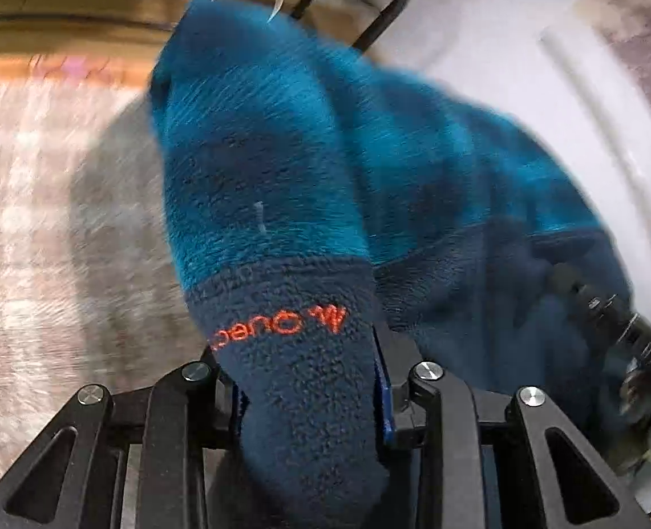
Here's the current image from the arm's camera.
Say whether the surface at [441, 34] is located less than 50 inches from the camera that shot this. (Y/N)
Y

which one is more distant the surface at [266, 331] or the surface at [574, 89]
Reply in plain English.
Of the surface at [266, 331] and the surface at [574, 89], the one with the larger depth is the surface at [574, 89].

I wonder if the surface at [36, 229] is further away from the camera than the surface at [213, 253]. (Y/N)
Y

Could you estimate how far the surface at [278, 410] is from the camera? In inches, please. Reply in plain English.
The distance between the lens and the surface at [278, 410] is 2.6 inches.

